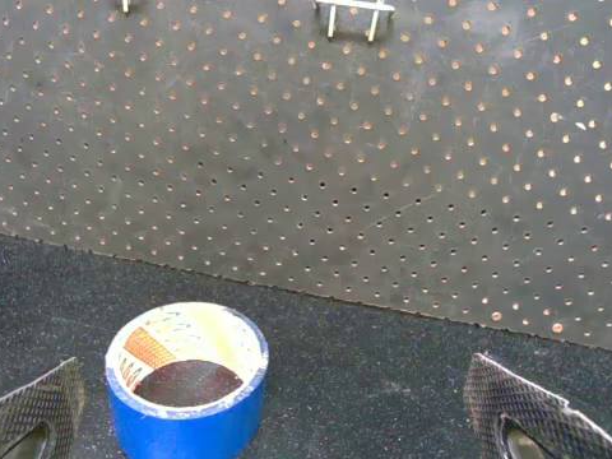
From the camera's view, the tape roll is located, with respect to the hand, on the left.
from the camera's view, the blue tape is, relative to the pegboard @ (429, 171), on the left.
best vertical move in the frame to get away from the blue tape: up
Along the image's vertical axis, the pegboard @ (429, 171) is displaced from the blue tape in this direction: up.
